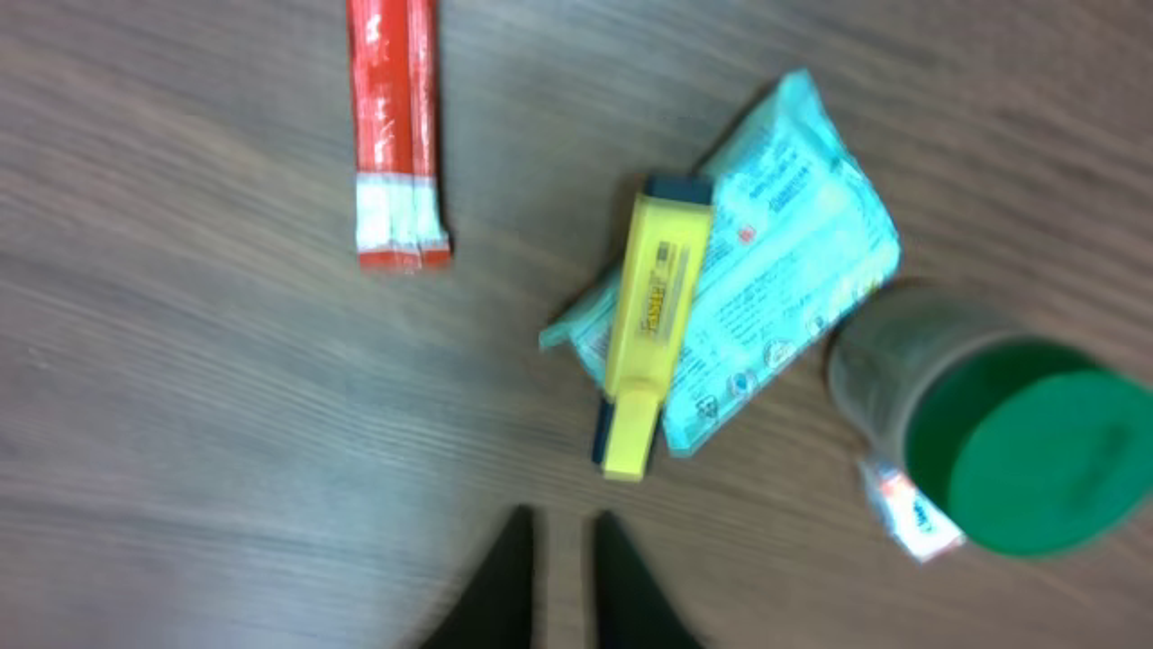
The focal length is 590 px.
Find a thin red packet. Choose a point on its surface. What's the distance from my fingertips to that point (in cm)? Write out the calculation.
Where the fingertips would meet: at (570, 536), depth ≈ 9.5 cm
Thin red packet: at (402, 237), depth ≈ 20.6 cm
Ahead = object depth - fingertip depth = 20.6 - 9.5 = 11.1 cm
Right of the fingertips ≈ -5.9 cm
Down from the fingertips ≈ -6.5 cm
Straight-line distance = sqrt(ahead^2 + right^2 + down^2) = sqrt(11.1^2 + (-5.9)^2 + (-6.5)^2) = 14.2 cm
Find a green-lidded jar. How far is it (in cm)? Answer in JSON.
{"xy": [1011, 424], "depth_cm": 16.5}
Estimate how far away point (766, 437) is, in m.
0.26
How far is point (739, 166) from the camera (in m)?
0.20
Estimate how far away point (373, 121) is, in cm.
19.5
